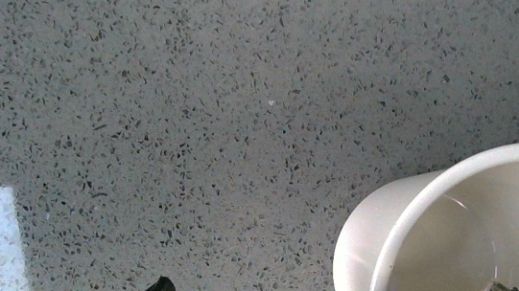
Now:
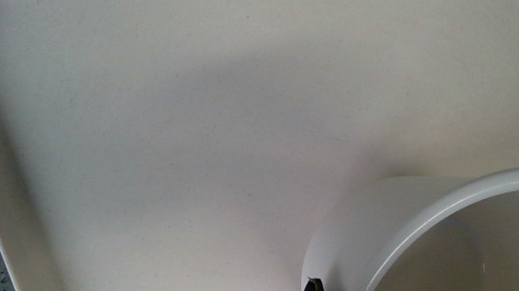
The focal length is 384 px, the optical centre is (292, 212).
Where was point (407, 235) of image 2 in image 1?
moved
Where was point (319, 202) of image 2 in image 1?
out of view
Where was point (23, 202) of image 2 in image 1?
out of view
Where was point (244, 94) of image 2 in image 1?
out of view
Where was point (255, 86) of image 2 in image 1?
out of view
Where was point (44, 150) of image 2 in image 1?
out of view
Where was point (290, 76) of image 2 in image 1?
out of view
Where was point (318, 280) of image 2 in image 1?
on the gripper
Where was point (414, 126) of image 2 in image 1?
out of view
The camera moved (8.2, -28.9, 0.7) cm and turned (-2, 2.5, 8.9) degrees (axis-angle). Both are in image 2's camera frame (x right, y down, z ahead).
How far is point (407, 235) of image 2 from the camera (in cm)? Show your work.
In image 1: it moved, so can't triangulate
Depth ≈ 7.3 cm
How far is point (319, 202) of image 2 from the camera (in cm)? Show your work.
In image 1: out of view, so can't triangulate
Depth ≈ 18.0 cm
